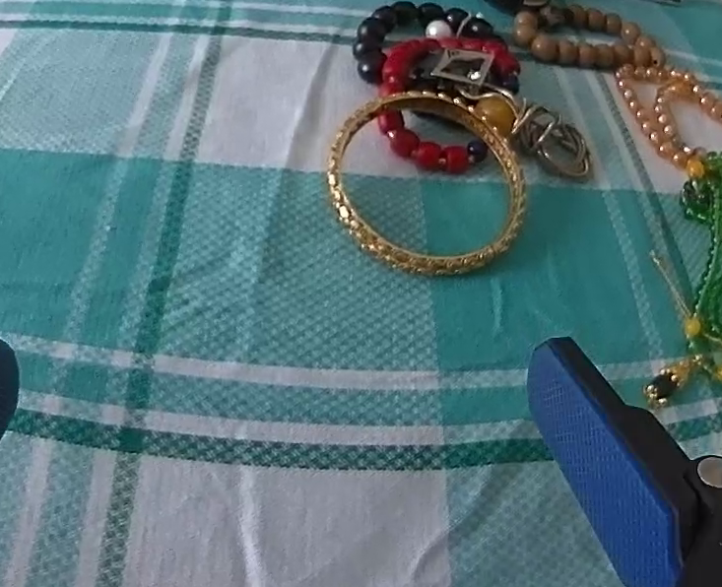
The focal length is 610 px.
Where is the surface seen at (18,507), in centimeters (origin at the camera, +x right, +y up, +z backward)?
(-8.0, -5.7, -12.6)

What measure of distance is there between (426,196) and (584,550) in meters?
0.123

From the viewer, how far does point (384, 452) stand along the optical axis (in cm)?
15.3

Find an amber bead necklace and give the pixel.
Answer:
[710, 127]

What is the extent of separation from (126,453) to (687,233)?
0.677 feet

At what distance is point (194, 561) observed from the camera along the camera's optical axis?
13.0 centimetres

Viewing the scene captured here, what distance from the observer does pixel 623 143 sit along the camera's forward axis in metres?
0.235

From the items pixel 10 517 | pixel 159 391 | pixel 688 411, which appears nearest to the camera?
pixel 10 517

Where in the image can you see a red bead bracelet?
(428, 156)

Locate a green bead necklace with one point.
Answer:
(720,245)

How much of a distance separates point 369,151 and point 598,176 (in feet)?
0.299

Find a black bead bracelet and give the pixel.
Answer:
[380,33]

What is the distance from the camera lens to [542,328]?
181 mm

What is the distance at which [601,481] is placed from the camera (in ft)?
0.290

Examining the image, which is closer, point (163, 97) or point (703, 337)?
point (703, 337)

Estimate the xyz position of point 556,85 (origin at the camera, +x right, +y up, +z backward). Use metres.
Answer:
(0.089, 0.088, -0.249)

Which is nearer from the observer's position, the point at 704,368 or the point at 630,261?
the point at 704,368

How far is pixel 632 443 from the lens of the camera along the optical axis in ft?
0.276

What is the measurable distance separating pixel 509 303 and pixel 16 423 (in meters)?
0.144

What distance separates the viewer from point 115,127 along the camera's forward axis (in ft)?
0.647

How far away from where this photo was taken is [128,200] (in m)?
0.181
